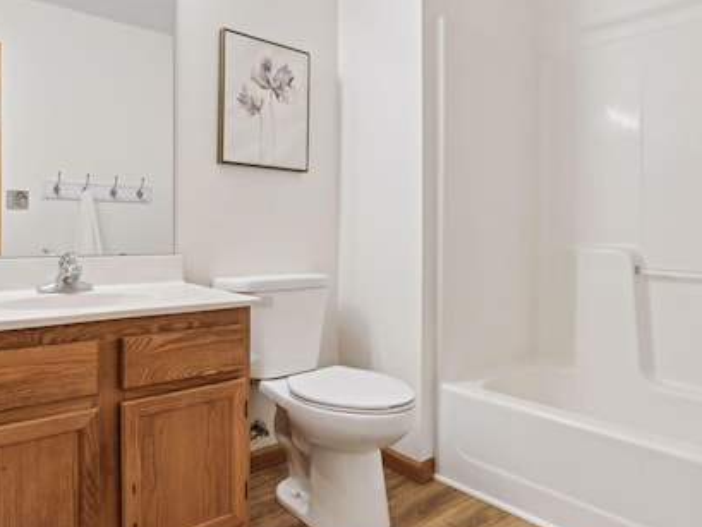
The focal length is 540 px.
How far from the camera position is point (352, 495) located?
1818mm

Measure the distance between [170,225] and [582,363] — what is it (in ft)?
6.15

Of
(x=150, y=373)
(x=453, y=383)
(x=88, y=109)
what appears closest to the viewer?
(x=150, y=373)

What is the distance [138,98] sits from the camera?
6.18 feet

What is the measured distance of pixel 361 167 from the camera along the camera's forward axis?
7.85ft

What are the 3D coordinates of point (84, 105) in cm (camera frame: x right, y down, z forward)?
(-89, -53, 178)

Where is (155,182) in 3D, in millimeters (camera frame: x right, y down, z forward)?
(-702, -292, 1930)

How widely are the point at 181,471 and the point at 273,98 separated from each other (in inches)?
56.7

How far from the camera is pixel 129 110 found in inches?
73.6

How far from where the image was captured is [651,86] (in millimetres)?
2256

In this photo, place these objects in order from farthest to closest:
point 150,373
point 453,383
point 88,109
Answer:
point 453,383 → point 88,109 → point 150,373

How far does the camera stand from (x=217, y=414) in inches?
61.6

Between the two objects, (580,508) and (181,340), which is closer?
(181,340)

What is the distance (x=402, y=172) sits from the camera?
2.22m

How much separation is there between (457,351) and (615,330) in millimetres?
711

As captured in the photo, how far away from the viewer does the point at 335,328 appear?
2534mm

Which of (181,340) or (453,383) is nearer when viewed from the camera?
(181,340)

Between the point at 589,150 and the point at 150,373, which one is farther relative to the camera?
the point at 589,150

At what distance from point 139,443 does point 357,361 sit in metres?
1.19

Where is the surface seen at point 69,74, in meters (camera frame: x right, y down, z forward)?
(-0.93, -0.63, 1.75)

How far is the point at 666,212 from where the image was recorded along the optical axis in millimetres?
2237

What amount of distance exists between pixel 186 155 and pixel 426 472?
1553 mm

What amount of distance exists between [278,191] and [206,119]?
0.42m
